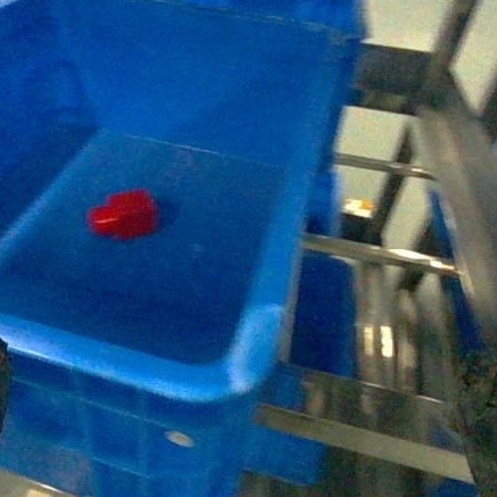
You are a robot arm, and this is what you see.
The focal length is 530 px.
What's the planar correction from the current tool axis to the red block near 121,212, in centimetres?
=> 7.3cm to the left and 15.5cm down
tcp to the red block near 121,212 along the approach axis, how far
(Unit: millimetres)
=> 359mm
